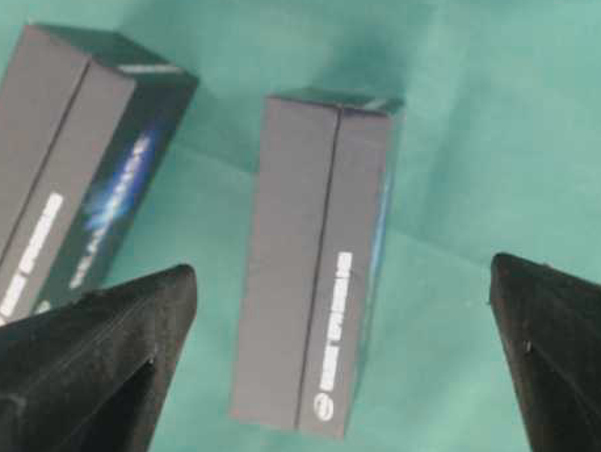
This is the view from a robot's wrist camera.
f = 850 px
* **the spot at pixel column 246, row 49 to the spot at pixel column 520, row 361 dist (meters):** 0.315
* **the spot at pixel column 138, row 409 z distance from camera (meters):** 0.135
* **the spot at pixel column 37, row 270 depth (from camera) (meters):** 0.373
